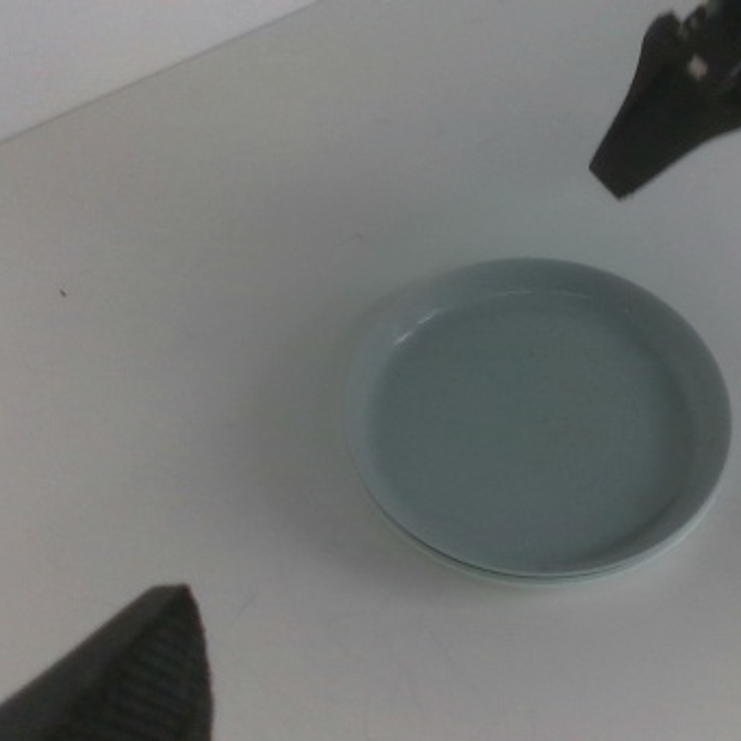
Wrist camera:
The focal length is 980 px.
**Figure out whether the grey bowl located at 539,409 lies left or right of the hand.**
Right

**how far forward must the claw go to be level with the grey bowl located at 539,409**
0.351 m

